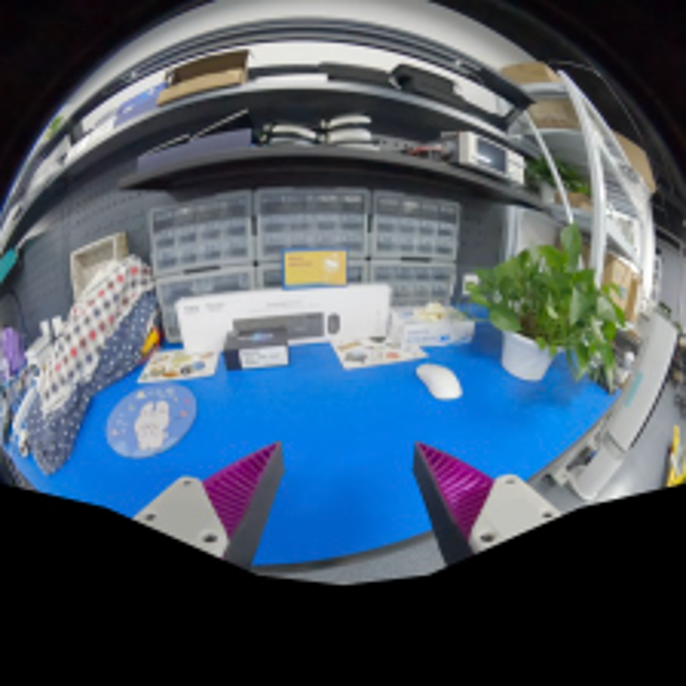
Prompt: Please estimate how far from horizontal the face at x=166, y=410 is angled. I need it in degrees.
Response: about 1°

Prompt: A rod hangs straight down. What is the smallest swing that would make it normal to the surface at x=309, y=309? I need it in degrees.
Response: about 90°

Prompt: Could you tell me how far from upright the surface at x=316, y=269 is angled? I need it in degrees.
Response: about 1°

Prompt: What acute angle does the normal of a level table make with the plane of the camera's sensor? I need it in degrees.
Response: about 27°

